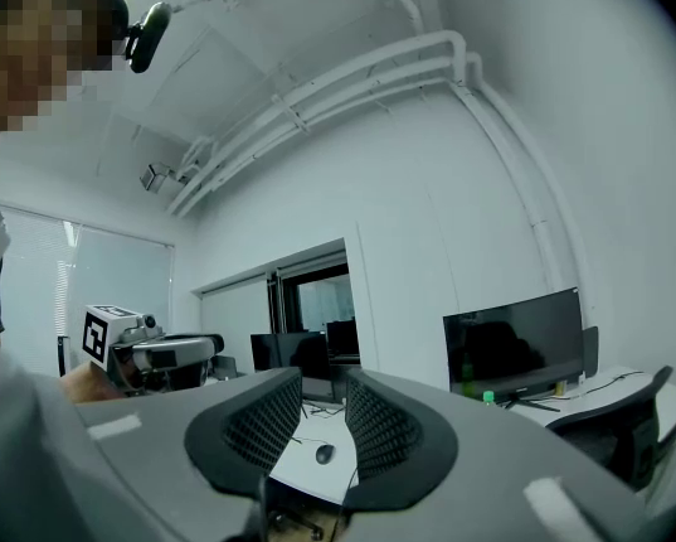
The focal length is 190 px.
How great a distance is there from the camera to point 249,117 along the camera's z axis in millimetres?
1535

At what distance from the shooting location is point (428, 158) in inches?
43.21

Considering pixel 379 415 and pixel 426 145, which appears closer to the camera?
pixel 379 415

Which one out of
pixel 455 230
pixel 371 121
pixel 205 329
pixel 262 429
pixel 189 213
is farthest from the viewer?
pixel 189 213

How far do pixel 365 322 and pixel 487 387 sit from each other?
27.00 inches

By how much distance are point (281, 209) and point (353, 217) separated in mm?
669

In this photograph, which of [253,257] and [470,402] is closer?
[470,402]

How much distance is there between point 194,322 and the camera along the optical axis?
1.968m

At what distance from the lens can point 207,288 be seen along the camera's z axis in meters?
1.950

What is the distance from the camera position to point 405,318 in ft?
3.287

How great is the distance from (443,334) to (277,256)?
125.5 centimetres

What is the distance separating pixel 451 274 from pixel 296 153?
1.632m

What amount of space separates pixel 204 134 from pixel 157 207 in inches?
43.44

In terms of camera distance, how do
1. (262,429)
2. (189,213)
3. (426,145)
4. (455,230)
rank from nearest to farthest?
(262,429), (455,230), (426,145), (189,213)

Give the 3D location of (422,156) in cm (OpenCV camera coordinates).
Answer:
(56.0, -75.1, 111.6)

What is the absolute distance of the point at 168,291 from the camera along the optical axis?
5.887ft

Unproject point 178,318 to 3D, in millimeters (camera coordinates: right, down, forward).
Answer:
(-1923, 552, 1813)

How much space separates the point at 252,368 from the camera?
156.2 centimetres

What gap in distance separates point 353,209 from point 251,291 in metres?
1.220

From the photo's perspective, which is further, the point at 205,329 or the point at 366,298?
the point at 205,329

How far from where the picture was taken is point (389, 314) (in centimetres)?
104.1

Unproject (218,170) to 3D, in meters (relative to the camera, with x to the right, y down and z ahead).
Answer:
(-1.264, -1.100, 1.708)

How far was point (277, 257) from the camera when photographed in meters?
1.453
